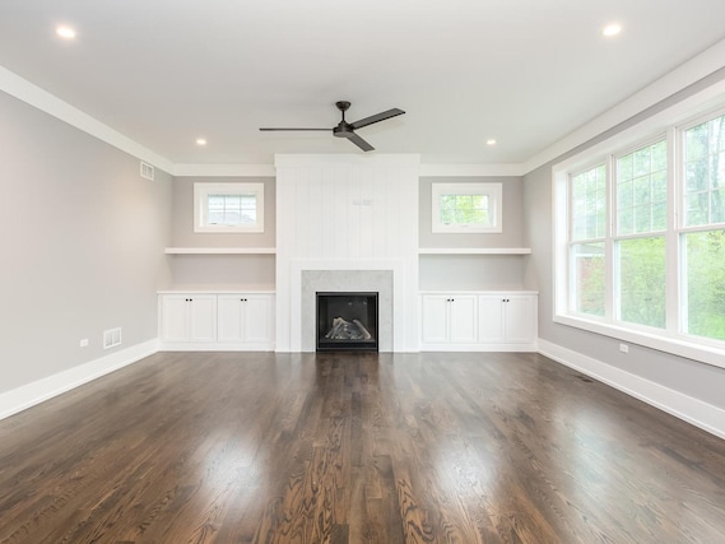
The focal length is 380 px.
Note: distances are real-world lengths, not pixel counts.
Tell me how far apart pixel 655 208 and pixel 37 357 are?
5.78m

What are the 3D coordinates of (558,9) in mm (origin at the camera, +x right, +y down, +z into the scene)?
(1228, -1647, 2410)

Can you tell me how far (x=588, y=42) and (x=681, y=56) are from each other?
84 centimetres

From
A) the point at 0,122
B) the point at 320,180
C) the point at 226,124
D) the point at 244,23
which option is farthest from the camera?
the point at 320,180

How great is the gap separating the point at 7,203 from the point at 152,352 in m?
2.79

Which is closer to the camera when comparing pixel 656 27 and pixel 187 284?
pixel 656 27

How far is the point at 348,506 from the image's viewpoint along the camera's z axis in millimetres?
1840

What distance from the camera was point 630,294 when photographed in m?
3.94

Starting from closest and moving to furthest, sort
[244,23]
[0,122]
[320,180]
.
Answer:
[244,23], [0,122], [320,180]

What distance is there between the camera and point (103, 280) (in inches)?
164

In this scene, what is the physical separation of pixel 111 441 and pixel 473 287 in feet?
16.6

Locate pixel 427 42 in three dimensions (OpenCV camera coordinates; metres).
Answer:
(0.46, -1.64, 2.72)

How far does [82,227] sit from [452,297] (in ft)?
15.3

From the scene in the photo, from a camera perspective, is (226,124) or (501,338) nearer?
(226,124)

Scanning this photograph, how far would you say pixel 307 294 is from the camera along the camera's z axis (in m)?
5.41

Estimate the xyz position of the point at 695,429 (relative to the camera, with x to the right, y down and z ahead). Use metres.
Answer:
(2.44, 1.16, 2.86)

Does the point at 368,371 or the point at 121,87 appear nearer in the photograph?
the point at 121,87

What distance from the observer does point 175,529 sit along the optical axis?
1.65m

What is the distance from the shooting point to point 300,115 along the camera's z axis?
155 inches

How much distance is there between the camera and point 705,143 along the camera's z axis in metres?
3.09

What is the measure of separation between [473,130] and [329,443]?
3.79 m

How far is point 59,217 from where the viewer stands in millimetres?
3518

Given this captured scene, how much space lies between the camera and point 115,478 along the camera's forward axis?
2064 millimetres
